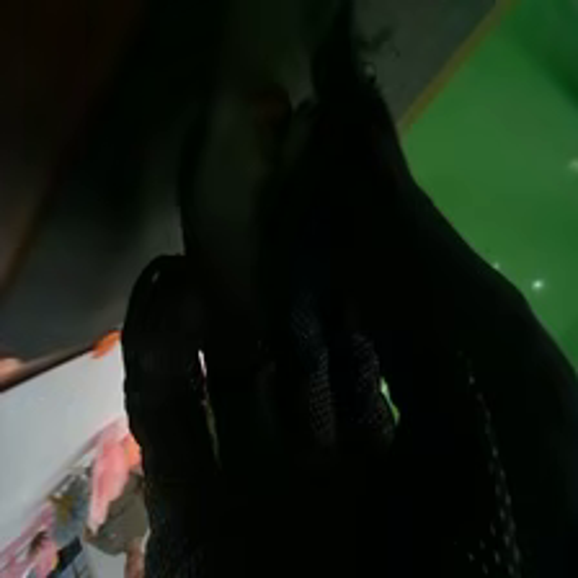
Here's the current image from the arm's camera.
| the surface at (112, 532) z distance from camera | 104.9 inches |
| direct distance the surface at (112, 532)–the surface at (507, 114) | 132.3 inches |
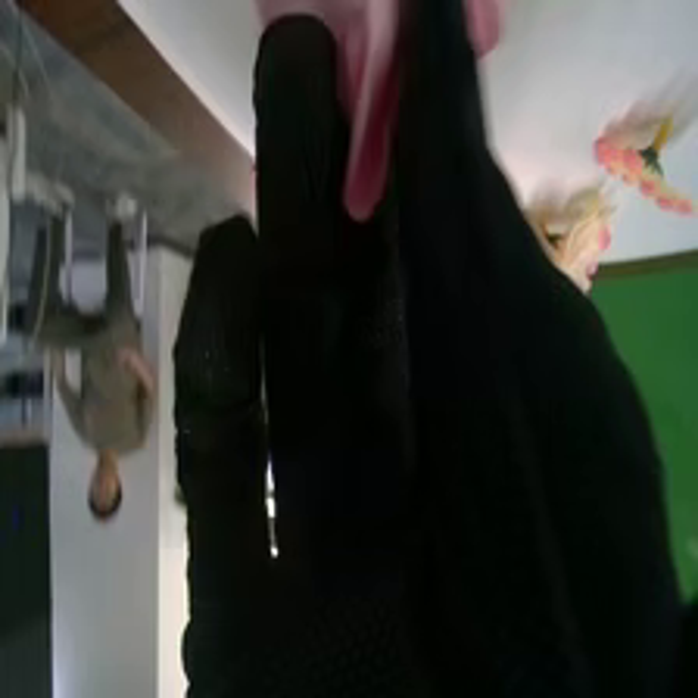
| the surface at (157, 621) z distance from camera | 95.7 inches |
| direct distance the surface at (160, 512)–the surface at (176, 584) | 13.6 inches |
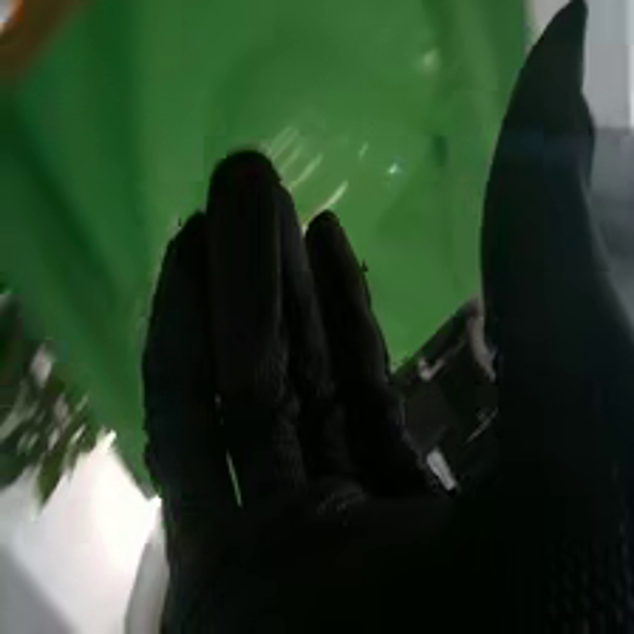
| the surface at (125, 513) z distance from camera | 128.0 inches |
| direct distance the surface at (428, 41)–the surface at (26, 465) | 124.7 inches |
